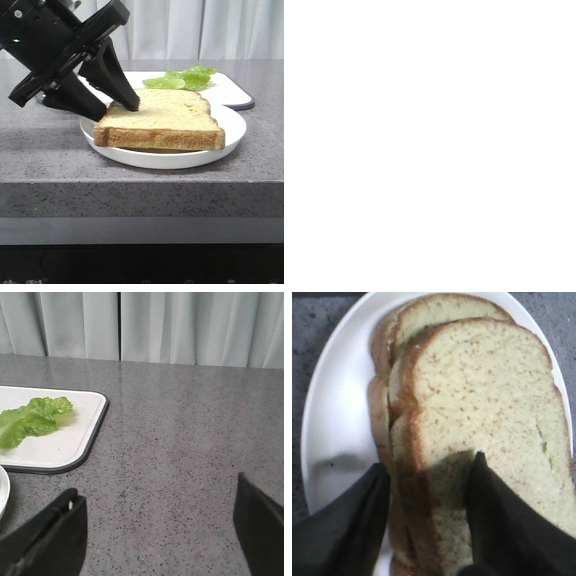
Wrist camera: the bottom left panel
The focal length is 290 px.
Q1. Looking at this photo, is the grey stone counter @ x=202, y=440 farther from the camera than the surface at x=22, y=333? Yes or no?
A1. no

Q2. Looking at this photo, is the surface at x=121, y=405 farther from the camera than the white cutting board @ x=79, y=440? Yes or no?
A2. yes

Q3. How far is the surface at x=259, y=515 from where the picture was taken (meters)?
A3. Close to 0.091 meters.

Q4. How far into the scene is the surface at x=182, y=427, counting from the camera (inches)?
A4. Close to 20.0 inches.

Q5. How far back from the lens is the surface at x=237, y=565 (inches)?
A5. About 11.7 inches from the camera.

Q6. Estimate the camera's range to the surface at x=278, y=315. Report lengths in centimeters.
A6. Depth: 67.2 centimeters.

